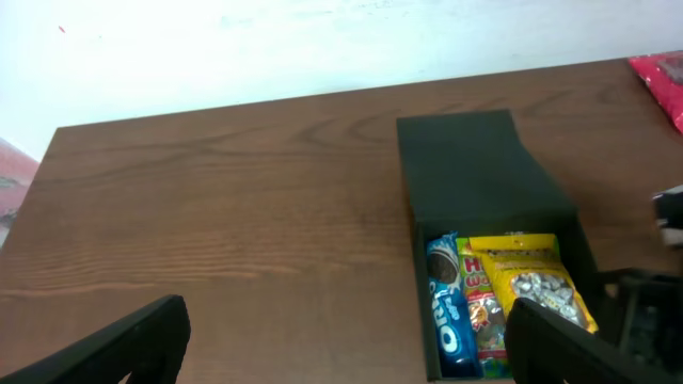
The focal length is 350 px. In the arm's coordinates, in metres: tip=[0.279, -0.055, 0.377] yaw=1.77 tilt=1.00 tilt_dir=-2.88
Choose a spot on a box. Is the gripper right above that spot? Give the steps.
Box: at (482, 190)
Going straight down, the gripper lands at: (369, 380)
Error right in the image ~ 0.163 m
Error up in the image ~ 0.229 m
Image right, in the arm's axes = (cos(yaw), sin(yaw)) = (cos(1.77), sin(1.77)) = (-0.198, 0.980)
Image up, in the arm's axes = (-sin(yaw), cos(yaw)) = (-0.980, -0.198)
Move = error right * image right + error up * image up = 0.163 * (-0.198, 0.980) + 0.229 * (-0.980, -0.198) = (-0.257, 0.114) m
Target = tip + move = (0.279, -0.055) + (-0.257, 0.114) = (0.022, 0.059) m
Length of the move = sqrt((-0.257)**2 + 0.114**2) = 0.281 m
Lined up (within 0.02 m)? 0.281 >= 0.02, so no
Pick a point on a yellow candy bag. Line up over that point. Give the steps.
Yellow candy bag: at (525, 270)
Going straight down, the gripper lands at: (369, 380)
Error right in the image ~ 0.194 m
Error up in the image ~ 0.117 m
Image right, in the arm's axes = (cos(yaw), sin(yaw)) = (cos(1.77), sin(1.77)) = (-0.198, 0.980)
Image up, in the arm's axes = (-sin(yaw), cos(yaw)) = (-0.980, -0.198)
Move = error right * image right + error up * image up = 0.194 * (-0.198, 0.980) + 0.117 * (-0.980, -0.198) = (-0.153, 0.167) m
Target = tip + move = (0.279, -0.055) + (-0.153, 0.167) = (0.126, 0.112) m
Length of the move = sqrt((-0.153)**2 + 0.167**2) = 0.226 m
Lined up before moving (within 0.02 m)? 0.226 >= 0.02, so no
